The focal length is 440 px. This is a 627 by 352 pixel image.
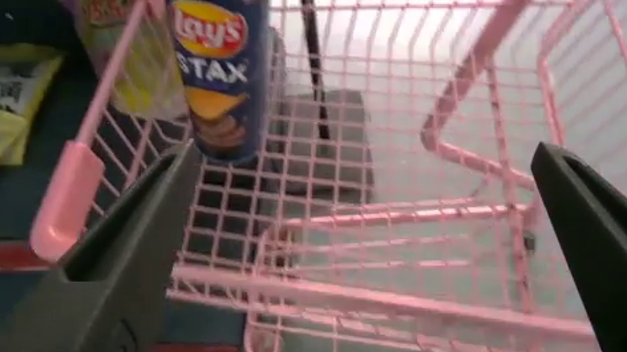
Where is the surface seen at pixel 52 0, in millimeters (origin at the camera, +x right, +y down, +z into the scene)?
(-327, -220, 555)

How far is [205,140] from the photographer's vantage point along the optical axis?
374mm

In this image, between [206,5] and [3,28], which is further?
[3,28]

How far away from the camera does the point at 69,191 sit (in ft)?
0.88

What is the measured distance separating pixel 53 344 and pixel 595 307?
0.10 metres

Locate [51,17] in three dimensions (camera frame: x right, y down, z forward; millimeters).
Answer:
(-342, -207, 578)

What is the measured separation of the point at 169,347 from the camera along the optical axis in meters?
0.81

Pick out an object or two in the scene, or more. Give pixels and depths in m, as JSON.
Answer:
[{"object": "can", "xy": [217, 51], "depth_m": 0.281}]

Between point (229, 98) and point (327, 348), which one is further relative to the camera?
point (327, 348)

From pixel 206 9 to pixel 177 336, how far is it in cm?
70.2

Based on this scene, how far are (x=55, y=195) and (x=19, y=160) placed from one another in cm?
34.6

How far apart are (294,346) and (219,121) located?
64.0 centimetres

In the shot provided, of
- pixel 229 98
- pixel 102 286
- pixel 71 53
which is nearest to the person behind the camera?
pixel 102 286

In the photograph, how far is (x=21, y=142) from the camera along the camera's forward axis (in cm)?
54.6

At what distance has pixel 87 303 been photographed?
71 mm

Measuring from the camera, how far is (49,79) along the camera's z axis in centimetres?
58.6

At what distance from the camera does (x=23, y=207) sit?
51.1 cm

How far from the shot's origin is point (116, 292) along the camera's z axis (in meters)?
0.08
